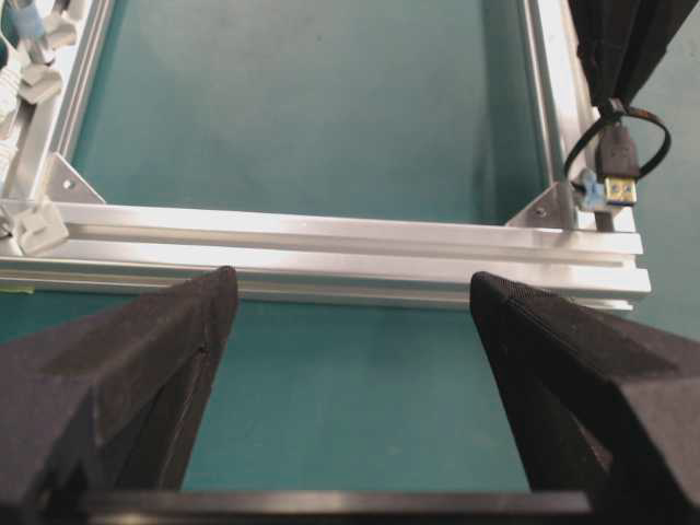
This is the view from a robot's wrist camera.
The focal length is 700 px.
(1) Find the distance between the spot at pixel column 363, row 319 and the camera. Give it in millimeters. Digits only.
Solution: 321
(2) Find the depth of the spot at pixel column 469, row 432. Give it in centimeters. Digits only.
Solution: 29.8
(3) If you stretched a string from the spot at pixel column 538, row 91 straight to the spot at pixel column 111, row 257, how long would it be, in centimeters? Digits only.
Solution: 24.6
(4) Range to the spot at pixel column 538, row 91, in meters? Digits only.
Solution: 0.387
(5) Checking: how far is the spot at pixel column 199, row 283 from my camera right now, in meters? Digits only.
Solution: 0.149
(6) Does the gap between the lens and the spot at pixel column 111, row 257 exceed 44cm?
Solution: no
